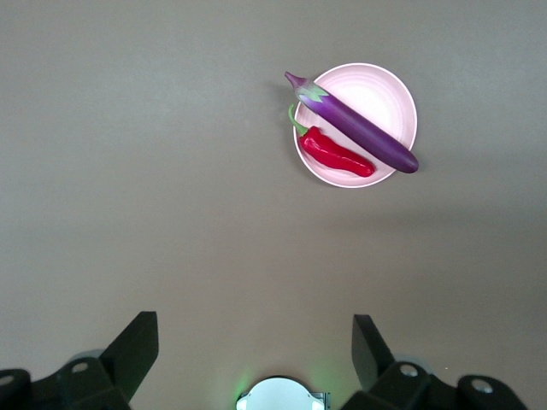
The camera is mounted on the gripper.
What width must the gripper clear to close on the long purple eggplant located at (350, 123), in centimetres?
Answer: 3.7 centimetres
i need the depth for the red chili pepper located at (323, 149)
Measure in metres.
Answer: 0.535 metres
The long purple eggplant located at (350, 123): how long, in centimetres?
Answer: 24.9 centimetres
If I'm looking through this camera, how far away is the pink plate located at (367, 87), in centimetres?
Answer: 54.0 centimetres
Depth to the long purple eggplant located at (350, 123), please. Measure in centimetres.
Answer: 50.6 centimetres
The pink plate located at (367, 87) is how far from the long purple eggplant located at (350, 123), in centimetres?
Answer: 8.4 centimetres
